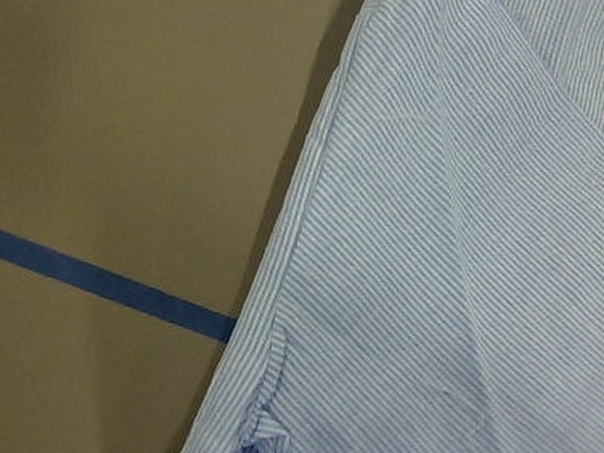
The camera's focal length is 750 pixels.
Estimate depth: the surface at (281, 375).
29.5 cm
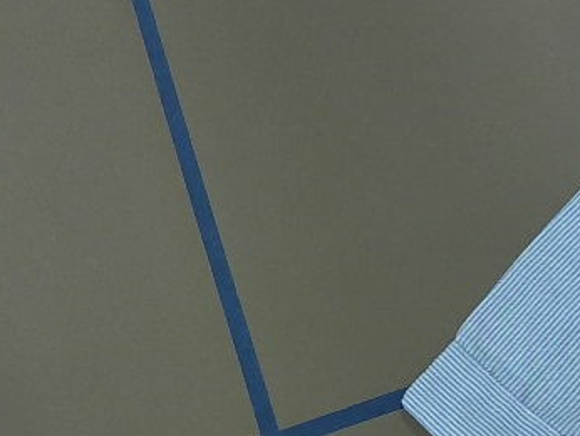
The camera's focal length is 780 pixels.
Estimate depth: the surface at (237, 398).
42.4 cm
